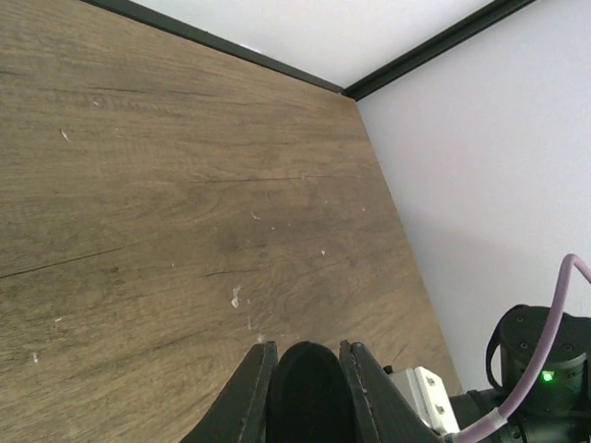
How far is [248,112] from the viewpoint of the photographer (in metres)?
0.493

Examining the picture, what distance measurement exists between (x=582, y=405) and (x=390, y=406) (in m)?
0.314

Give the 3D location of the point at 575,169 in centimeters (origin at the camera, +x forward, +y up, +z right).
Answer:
(66.8, 8.9, 48.2)

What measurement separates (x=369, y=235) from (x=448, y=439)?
408mm

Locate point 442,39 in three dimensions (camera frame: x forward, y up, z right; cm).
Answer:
(74.9, 34.7, 28.1)

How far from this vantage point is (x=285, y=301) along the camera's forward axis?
42.6 centimetres

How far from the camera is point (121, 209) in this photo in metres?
0.309

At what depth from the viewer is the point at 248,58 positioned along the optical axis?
0.570m

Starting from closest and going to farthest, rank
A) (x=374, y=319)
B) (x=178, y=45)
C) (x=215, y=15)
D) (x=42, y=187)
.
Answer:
(x=42, y=187) < (x=178, y=45) < (x=215, y=15) < (x=374, y=319)

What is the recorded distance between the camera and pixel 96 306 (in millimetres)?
269

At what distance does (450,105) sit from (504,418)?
64.8cm

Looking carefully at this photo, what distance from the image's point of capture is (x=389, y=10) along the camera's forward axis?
0.612 metres

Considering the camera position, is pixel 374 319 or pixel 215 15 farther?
pixel 374 319

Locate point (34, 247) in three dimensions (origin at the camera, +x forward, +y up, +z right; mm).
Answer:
(251, -17, -163)

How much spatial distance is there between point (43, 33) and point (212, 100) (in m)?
0.171

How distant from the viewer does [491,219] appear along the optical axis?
74.7cm

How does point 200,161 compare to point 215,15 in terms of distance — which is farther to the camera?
point 215,15

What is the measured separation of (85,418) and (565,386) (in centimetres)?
31.8

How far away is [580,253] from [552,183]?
12.9 cm

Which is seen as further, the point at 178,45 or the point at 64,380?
the point at 178,45

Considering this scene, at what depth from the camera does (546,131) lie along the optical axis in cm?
68.5

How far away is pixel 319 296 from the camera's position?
0.478 metres

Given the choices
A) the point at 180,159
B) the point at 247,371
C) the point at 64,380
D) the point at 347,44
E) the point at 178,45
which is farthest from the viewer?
the point at 347,44
